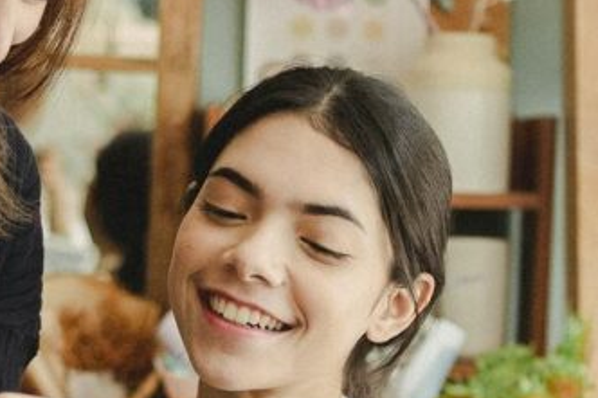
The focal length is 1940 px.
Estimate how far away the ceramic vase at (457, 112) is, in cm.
302.0
